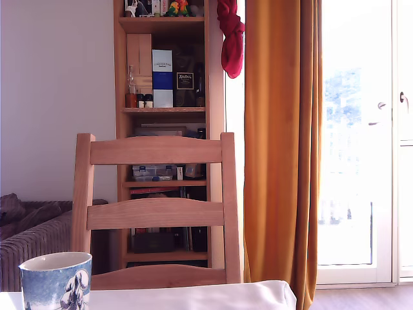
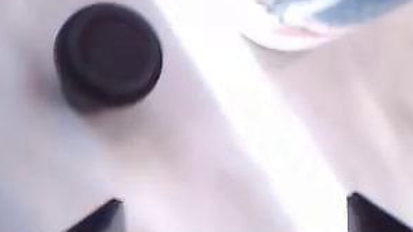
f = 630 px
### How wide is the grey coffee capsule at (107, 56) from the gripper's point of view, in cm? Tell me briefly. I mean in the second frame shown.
Measured across, the grey coffee capsule at (107, 56) comes to 3.7 cm.

